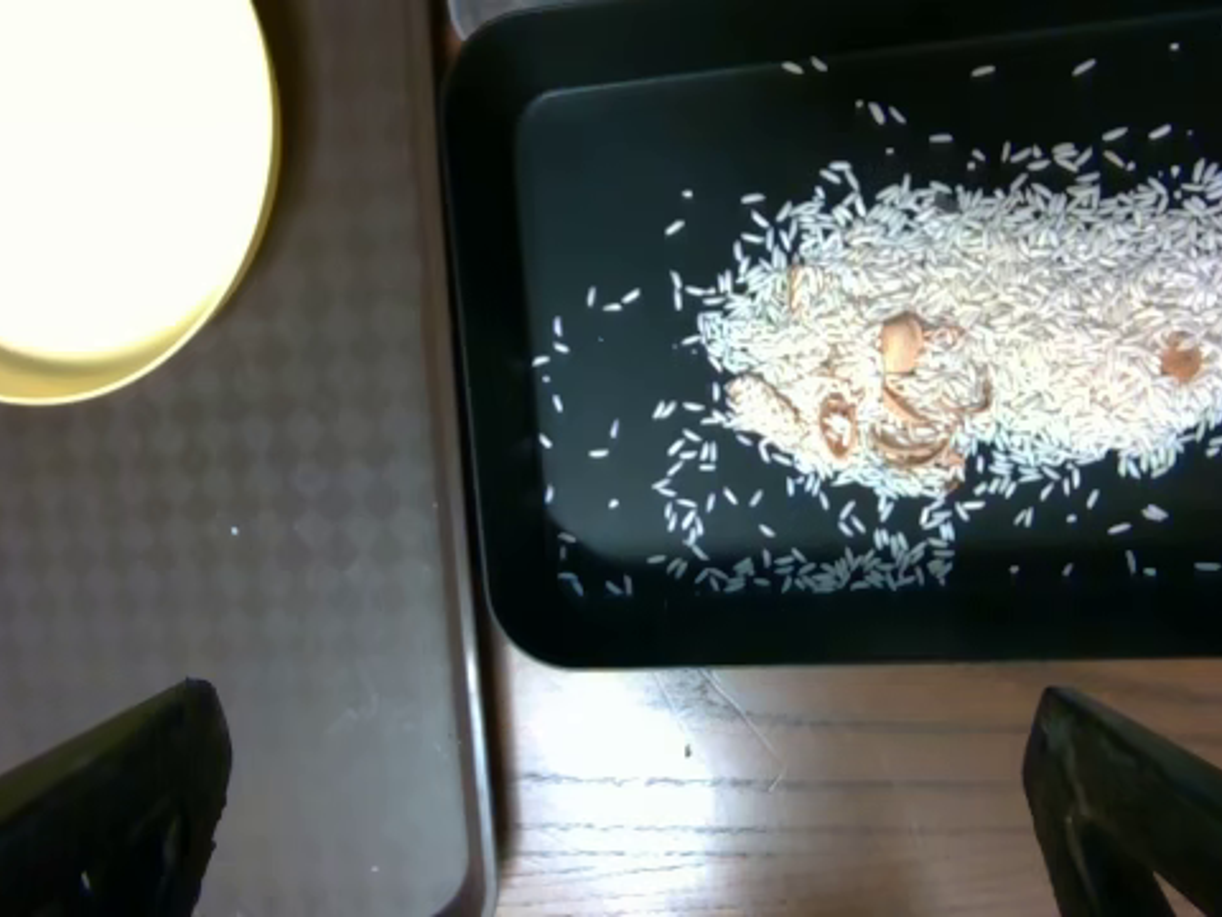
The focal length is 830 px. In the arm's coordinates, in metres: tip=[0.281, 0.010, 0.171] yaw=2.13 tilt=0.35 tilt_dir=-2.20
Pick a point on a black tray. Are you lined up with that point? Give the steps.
Black tray: at (619, 103)
Spot straight below the gripper: (692, 503)
Offset right in the picture ≈ -0.026 m
Offset up in the picture ≈ 0.127 m
Picture right, in the arm's axes = (cos(yaw), sin(yaw)) = (cos(2.13), sin(2.13)) = (-0.531, 0.848)
Picture up, in the arm's axes = (-sin(yaw), cos(yaw)) = (-0.848, -0.531)
Move = offset right × picture right + offset up × picture up = -0.026 × (-0.531, 0.848) + 0.127 × (-0.848, -0.531) = (-0.094, -0.089) m
Target = tip + move = (0.281, 0.010) + (-0.094, -0.089) = (0.187, -0.079) m
Length of the move = √((-0.094)² + (-0.089)²) = 0.129 m
Lined up (within 0.02 m)? 0.129 ≥ 0.02, so no
